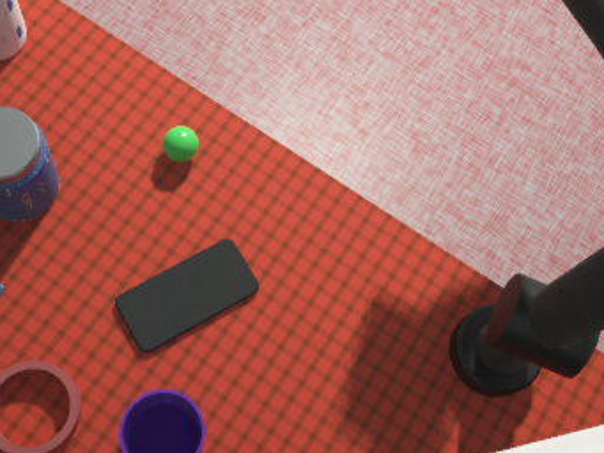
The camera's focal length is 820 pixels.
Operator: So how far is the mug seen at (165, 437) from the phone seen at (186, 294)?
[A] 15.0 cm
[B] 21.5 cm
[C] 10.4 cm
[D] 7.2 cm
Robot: A
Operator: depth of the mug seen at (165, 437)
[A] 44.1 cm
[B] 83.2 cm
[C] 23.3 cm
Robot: B
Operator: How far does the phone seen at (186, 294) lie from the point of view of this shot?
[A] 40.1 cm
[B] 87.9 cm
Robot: B
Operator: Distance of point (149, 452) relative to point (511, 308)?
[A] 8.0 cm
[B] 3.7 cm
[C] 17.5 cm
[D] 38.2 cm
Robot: D
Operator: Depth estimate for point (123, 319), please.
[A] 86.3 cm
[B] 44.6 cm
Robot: A
